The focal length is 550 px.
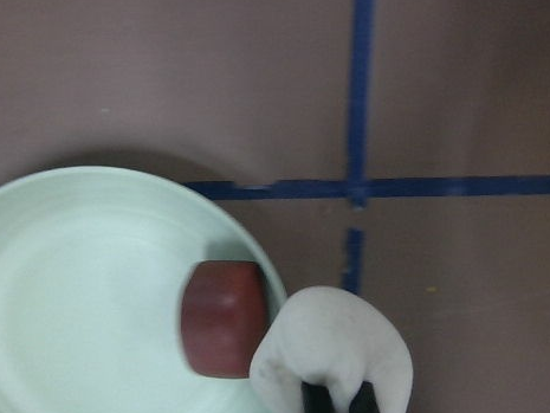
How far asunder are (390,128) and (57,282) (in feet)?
0.636

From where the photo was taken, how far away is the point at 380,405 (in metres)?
0.156

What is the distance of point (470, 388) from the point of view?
0.310m

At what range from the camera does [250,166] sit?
28.3 centimetres

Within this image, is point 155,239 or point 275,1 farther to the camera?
point 155,239

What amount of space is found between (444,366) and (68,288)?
0.700 ft

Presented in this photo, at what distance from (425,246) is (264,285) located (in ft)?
0.289

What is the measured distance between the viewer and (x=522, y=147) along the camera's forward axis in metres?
0.274

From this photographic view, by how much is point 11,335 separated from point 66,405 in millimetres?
51

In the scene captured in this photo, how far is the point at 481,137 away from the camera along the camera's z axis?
27.4cm

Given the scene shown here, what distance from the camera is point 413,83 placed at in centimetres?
26.9

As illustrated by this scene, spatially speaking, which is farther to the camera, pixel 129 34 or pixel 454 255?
pixel 454 255

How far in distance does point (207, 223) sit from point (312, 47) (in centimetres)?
10.0

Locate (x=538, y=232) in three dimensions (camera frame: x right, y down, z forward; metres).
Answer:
(0.139, 0.014, 0.285)

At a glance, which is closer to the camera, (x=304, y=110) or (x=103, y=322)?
(x=304, y=110)

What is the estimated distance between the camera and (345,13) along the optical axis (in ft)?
0.861

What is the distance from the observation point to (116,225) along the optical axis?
28.8 cm

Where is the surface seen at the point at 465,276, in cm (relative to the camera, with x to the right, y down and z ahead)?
(10.3, 3.8, 29.3)

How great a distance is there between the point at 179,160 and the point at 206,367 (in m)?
0.104

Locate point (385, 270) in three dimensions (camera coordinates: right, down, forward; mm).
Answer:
(59, 35, 294)

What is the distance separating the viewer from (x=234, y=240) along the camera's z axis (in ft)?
0.906
